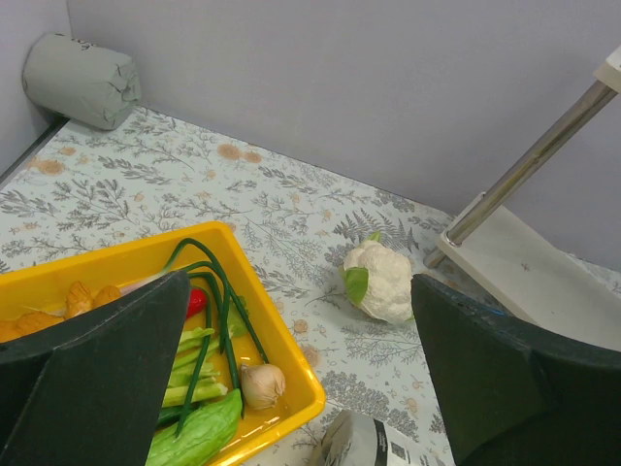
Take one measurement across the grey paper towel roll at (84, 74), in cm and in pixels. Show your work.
True size ≈ 10.5 cm
Opposite edges: (70, 117), (94, 46)
Size in the image = √((94 − 70)² + (117 − 46)²) = 75 px
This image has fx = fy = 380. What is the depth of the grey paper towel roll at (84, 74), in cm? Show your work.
Depth = focal length × true size / size in the image = 380 × 10.5 / 75 = 53.2 cm
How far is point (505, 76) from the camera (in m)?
0.552
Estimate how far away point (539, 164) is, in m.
0.455
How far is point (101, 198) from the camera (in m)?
0.503
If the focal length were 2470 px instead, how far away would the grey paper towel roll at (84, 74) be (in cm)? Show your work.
Depth = focal length × true size / size in the image = 2470 × 10.5 / 75 = 345.8 cm
